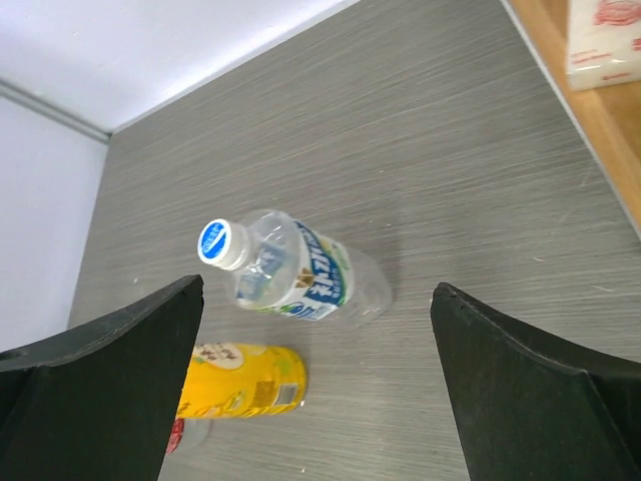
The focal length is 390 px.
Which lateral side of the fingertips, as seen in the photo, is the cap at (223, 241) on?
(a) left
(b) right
(a)
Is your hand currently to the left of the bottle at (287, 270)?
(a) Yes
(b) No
(b)
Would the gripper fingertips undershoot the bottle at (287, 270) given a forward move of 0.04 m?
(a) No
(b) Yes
(b)
